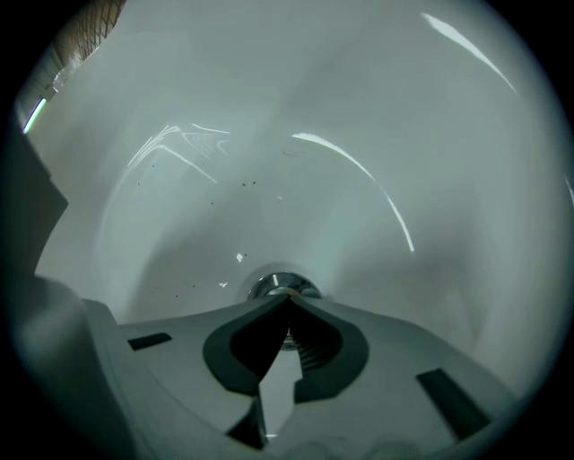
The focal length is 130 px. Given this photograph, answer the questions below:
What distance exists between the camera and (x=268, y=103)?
0.143m

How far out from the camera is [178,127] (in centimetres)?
17.9

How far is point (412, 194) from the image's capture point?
10.5cm
